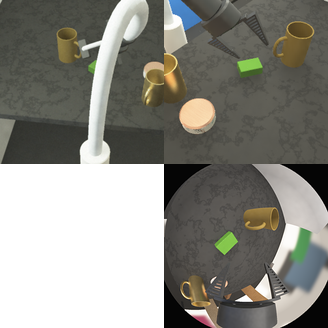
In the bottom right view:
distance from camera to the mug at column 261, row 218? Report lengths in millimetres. Approximately 141 mm.
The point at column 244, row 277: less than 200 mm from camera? Nope.
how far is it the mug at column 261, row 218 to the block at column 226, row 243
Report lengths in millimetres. Roughly 128 mm.
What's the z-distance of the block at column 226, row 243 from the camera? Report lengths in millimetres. Looks like 161 mm.
